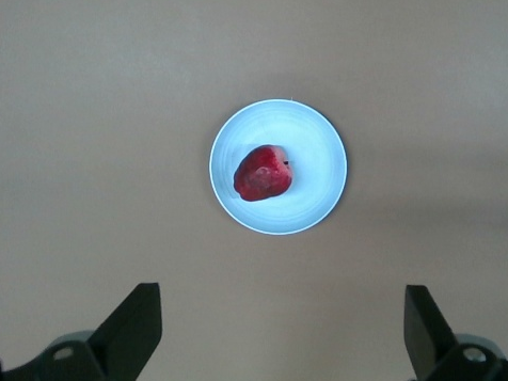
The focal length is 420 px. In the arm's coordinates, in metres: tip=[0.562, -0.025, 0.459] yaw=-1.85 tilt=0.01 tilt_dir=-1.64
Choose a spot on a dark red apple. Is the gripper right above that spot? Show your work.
Dark red apple: pixel (264, 175)
Where the gripper would land: (298, 168)
Offset right in the image ≈ -0.045 m
Offset up in the image ≈ -0.002 m
Image right, in the arm's axes = (cos(yaw), sin(yaw)) = (cos(-1.85), sin(-1.85)) = (-0.276, -0.961)
Image up, in the arm's axes = (-sin(yaw), cos(yaw)) = (0.961, -0.276)
Move = offset right * image right + offset up * image up = -0.045 * (-0.276, -0.961) + (-0.002) * (0.961, -0.276) = (0.010, 0.044) m
New position = tip + move = (0.562, -0.025) + (0.010, 0.044) = (0.572, 0.019) m
Length of the move = sqrt(0.010^2 + 0.044^2) = 0.045 m
Lined up (within 0.02 m)? 0.045 >= 0.02, so no
